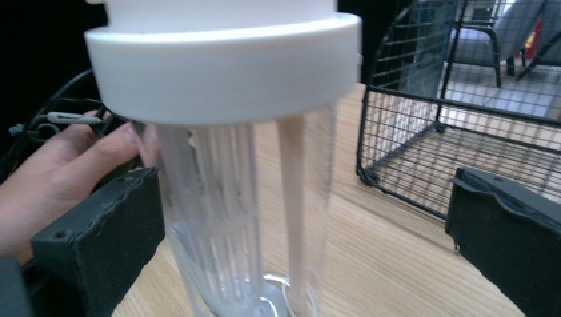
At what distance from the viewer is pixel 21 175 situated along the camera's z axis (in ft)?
0.617

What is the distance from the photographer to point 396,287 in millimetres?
194

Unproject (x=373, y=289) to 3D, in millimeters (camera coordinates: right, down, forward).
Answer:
(62, 88, 193)

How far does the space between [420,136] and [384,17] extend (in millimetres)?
1109

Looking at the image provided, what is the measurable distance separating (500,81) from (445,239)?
10.723ft

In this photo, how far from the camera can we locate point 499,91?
257.4 centimetres

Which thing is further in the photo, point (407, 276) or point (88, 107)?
point (88, 107)

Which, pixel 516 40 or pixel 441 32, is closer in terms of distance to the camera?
pixel 441 32

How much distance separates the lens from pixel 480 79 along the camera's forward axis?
2843 mm

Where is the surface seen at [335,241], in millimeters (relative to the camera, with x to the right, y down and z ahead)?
(44, 67, 232)

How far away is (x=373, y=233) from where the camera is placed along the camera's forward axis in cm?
23.8

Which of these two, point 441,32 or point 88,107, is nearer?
point 88,107

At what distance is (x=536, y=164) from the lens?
0.319m

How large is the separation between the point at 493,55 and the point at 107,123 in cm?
335.3

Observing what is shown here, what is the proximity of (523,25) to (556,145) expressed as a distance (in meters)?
3.127

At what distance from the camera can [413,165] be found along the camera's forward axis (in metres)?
0.325

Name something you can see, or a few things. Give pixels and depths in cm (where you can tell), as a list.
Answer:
- cup (244, 199)
- basket (424, 132): 39.6 cm

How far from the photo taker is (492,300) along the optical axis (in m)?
0.183
